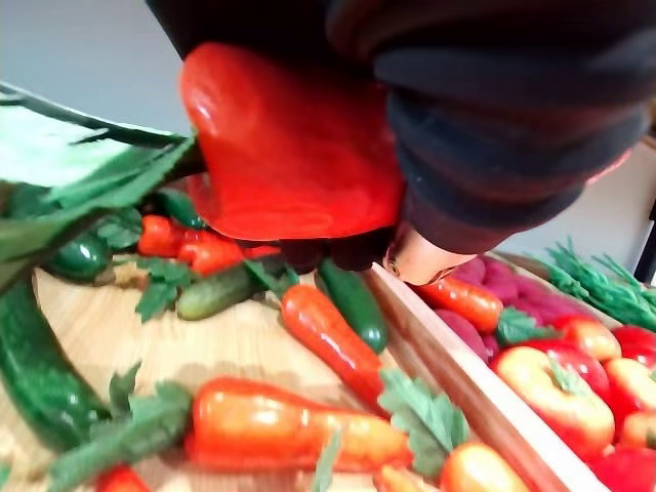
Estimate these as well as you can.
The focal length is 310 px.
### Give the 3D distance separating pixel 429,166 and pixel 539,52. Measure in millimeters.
about 25 mm

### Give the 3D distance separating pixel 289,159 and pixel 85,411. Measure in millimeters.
about 162 mm

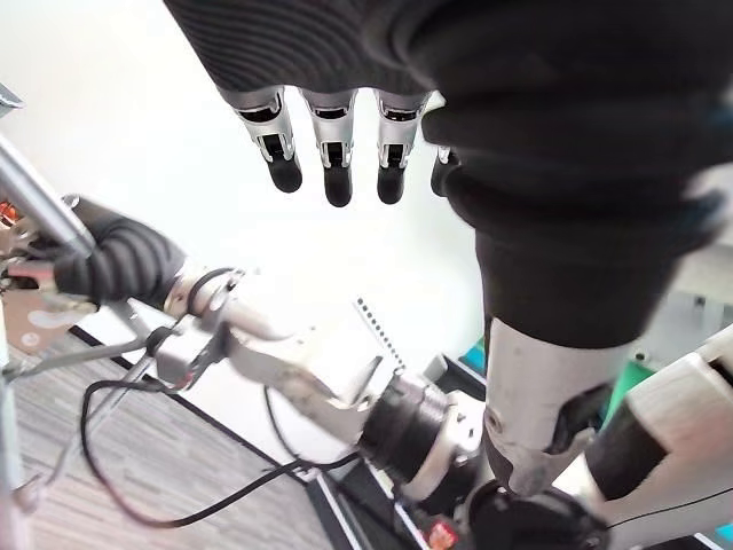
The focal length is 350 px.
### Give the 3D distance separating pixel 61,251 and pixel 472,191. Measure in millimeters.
about 277 mm

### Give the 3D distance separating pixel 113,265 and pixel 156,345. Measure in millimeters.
about 70 mm

